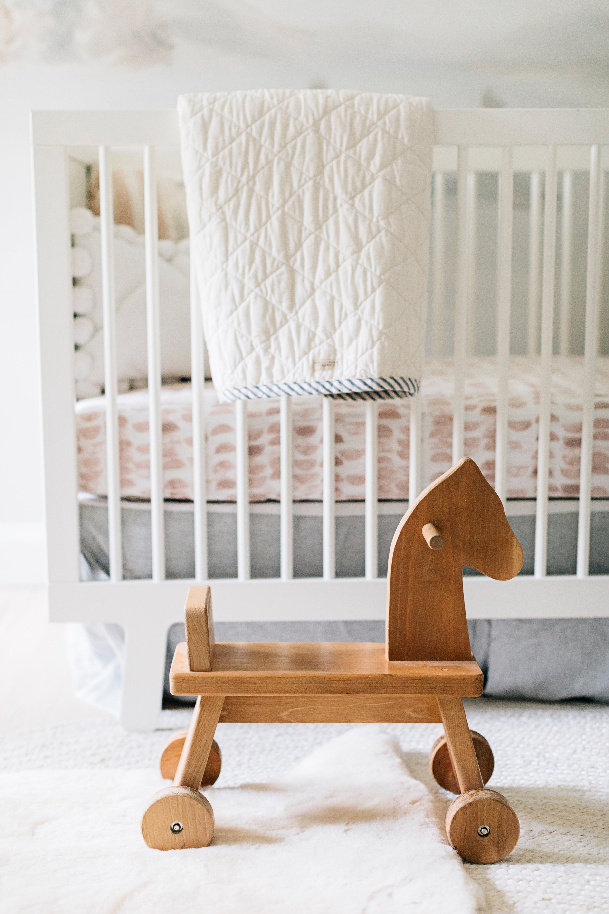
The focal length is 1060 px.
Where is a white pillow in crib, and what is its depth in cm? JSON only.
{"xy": [129, 304], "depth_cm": 174.8}
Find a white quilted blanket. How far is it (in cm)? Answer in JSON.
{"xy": [309, 238], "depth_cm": 141.7}
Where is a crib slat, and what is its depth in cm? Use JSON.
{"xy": [109, 362], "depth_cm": 149.9}
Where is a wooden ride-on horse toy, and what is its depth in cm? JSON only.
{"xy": [361, 673], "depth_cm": 122.9}
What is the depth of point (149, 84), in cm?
228.6
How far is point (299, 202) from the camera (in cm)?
141.4
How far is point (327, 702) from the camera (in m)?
1.256
